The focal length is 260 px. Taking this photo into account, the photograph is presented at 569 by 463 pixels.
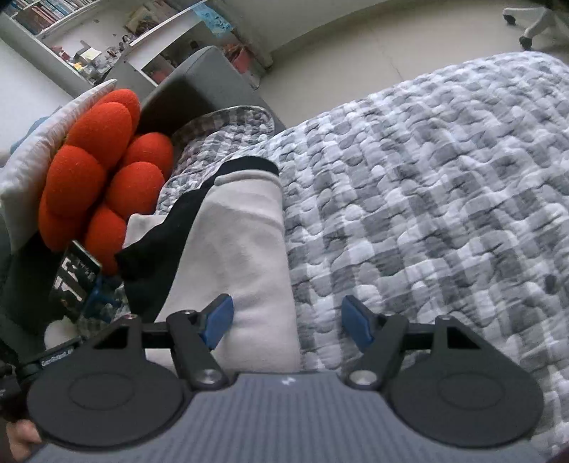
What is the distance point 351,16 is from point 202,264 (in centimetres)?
194.5

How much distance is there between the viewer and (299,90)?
1253mm

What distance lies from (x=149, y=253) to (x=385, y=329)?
0.226 metres

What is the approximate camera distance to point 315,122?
0.288m

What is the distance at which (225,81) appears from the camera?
519 mm

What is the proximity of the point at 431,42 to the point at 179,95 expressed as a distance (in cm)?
118.3

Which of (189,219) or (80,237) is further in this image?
(80,237)

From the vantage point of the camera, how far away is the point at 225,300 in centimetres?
12.6

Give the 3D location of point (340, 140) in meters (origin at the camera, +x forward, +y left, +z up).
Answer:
(0.240, -0.053, 0.092)

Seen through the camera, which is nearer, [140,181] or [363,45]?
[140,181]

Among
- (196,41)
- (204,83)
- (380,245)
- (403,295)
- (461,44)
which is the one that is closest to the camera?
(403,295)

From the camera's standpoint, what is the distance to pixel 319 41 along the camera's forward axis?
4.784 ft

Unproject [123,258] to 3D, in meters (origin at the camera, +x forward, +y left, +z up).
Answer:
(0.237, 0.168, -0.024)

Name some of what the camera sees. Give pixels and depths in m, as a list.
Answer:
- soft white-and-black cotton garment (245, 242): 0.181 m
- knotted orange knit cushion (103, 171): 0.385 m
- grey-and-white checked quilted bedspread (426, 185): 0.165 m

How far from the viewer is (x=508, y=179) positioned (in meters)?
0.125

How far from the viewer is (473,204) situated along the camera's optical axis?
0.449ft

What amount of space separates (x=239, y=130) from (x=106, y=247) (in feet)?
1.119

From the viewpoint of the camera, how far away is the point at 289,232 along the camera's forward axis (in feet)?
0.727
